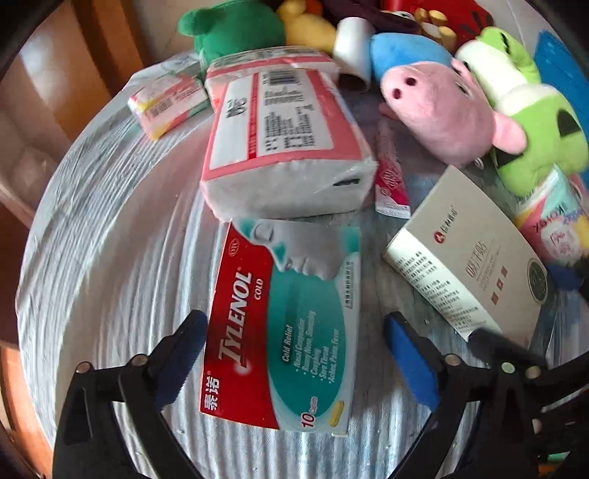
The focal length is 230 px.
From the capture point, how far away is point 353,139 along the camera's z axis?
0.339 feet

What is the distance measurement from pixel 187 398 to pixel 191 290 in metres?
0.068

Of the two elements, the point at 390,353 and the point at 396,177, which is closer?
the point at 390,353

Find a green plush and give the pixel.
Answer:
[530, 122]

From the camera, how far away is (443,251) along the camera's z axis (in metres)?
0.089

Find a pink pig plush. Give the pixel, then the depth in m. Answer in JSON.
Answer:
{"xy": [438, 111], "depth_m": 0.107}

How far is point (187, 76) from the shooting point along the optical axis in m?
0.166

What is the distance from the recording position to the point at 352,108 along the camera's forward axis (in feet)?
0.653

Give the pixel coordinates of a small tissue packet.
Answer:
(169, 103)

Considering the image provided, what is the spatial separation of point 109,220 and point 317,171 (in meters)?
0.185

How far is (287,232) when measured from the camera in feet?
0.368

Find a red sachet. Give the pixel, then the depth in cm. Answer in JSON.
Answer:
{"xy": [390, 177], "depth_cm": 14.3}

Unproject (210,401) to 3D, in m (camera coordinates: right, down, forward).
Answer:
(-0.036, 0.066, 0.076)

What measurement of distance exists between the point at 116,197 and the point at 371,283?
0.229 metres

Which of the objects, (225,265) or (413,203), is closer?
(225,265)

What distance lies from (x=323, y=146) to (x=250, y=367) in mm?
106

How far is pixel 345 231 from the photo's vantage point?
11.4 centimetres

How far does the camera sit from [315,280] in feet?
0.336

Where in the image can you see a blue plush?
(405,48)

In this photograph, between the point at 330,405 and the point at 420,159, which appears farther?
the point at 420,159

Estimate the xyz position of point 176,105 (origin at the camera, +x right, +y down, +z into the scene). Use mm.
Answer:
(-118, -144, 173)

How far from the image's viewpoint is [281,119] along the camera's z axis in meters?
0.113
